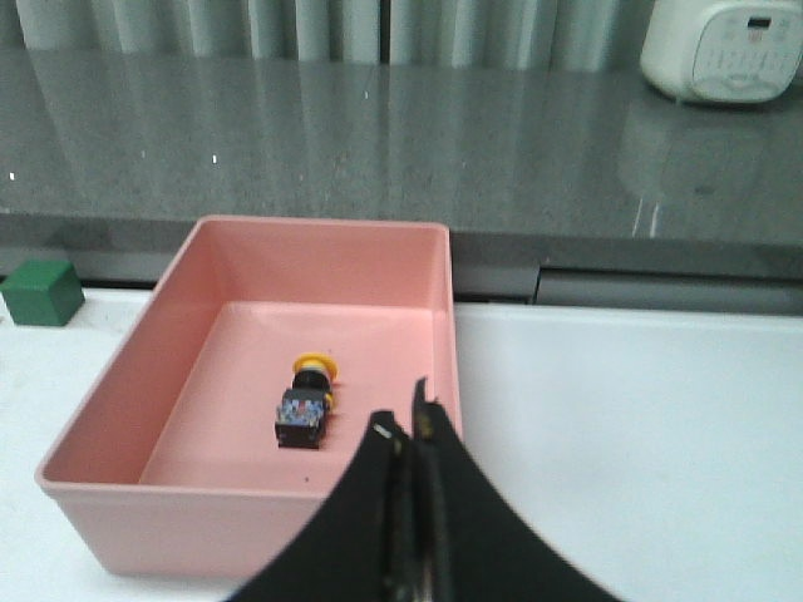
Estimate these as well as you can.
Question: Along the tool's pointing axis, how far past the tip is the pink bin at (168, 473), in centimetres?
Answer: 29.1 cm

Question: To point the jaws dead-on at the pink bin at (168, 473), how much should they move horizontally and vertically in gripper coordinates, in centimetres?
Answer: left by 17.8 cm, down by 22.6 cm

